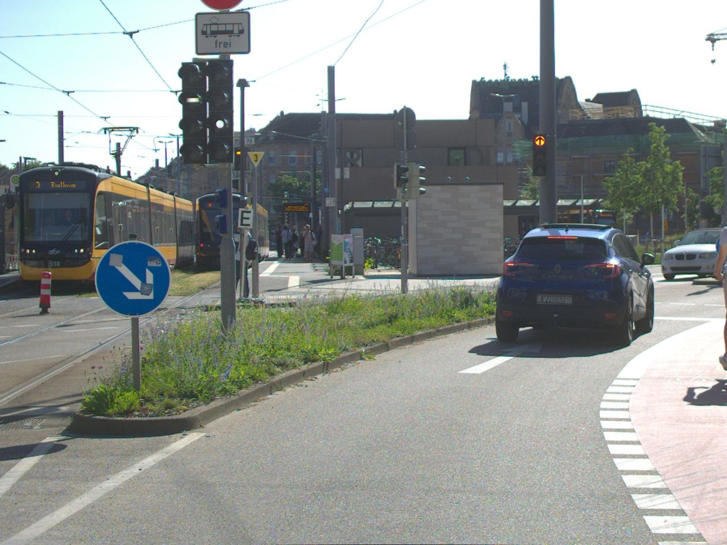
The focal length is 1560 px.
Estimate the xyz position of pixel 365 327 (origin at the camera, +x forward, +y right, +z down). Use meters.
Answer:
(19.67, 0.03, 0.69)

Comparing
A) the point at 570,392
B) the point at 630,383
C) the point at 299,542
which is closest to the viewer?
the point at 299,542

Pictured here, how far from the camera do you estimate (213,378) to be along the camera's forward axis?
42.6 feet

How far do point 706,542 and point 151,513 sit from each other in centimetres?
300

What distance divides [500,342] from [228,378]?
8.09 m

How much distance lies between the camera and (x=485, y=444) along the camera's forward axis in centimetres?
1131

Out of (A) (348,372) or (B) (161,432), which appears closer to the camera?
(B) (161,432)

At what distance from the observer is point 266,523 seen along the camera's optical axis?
329 inches

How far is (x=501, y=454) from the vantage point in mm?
10815

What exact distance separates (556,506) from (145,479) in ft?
8.63

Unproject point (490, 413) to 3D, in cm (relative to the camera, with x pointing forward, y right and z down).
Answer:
(1314, 108, 118)

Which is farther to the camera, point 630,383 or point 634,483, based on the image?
point 630,383

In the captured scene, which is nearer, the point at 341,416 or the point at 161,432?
the point at 161,432

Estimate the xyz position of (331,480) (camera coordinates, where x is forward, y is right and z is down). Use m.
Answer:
(9.76, -0.20, 1.29)

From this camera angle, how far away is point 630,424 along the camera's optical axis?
12.5 meters

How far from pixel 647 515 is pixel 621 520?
0.47ft

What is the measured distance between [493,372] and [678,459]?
596cm

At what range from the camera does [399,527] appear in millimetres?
8267

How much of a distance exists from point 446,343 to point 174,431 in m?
9.06

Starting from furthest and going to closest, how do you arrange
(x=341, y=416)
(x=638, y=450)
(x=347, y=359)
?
1. (x=347, y=359)
2. (x=341, y=416)
3. (x=638, y=450)

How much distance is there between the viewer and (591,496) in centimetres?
920

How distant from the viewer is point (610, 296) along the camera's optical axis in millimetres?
20123

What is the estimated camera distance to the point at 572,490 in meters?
9.31
